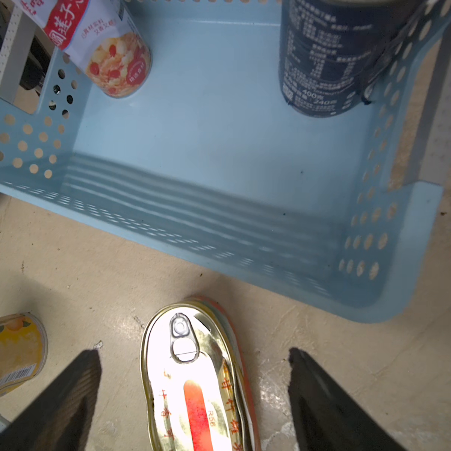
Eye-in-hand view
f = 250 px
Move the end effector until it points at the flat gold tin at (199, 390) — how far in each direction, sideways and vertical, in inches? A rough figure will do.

0 to the right / 3 down

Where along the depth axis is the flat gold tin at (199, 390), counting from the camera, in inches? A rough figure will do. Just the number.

7

